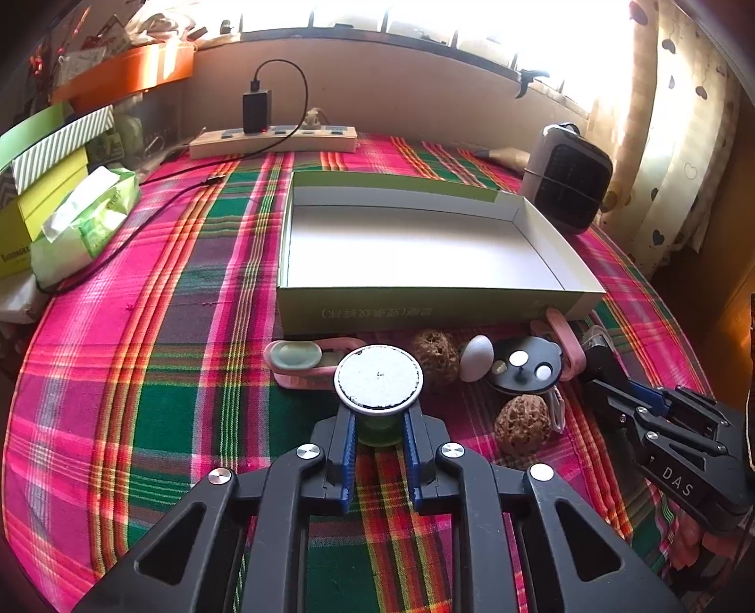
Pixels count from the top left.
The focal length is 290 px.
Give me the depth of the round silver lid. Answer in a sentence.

The distance between the camera and the round silver lid comes out to 0.109 m.

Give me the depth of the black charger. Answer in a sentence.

The distance between the camera and the black charger comes out to 0.309 m.

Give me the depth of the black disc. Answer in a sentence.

The distance between the camera and the black disc comes out to 0.142 m.

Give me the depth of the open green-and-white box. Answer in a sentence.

The distance between the camera and the open green-and-white box comes out to 0.155 m.

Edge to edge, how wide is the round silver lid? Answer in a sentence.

The physical width of the round silver lid comes out to 0.034 m.

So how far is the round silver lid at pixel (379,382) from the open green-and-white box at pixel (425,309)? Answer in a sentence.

The distance separating the round silver lid and the open green-and-white box is roughly 0.061 m.

